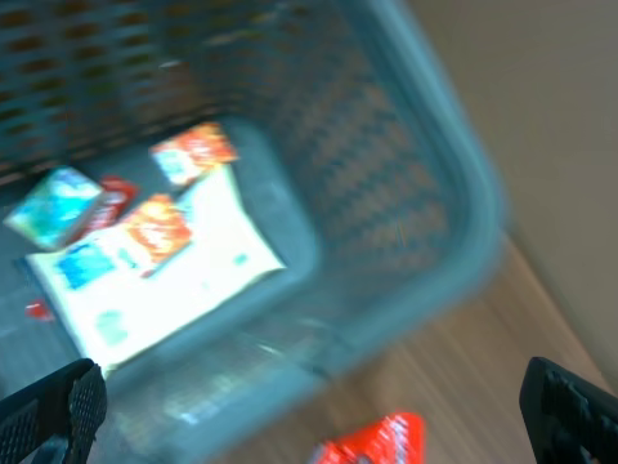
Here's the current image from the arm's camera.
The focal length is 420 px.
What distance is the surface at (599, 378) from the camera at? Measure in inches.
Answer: 24.3 in
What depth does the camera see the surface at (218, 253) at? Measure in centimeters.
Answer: 44.1 cm
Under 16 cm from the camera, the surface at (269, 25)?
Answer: no
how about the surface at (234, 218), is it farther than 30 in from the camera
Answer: no
